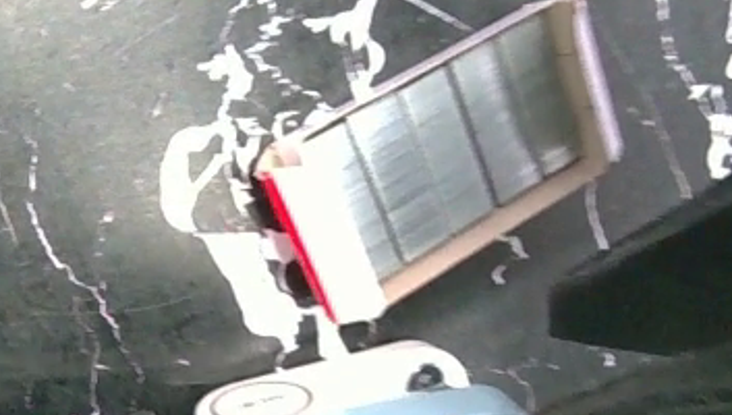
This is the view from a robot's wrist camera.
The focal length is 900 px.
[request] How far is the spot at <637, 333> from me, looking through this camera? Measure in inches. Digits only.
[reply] 7.2
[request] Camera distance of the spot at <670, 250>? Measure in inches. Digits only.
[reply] 6.7
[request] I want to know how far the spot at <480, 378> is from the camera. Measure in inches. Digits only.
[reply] 8.6
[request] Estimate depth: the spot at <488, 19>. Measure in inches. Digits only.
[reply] 8.0
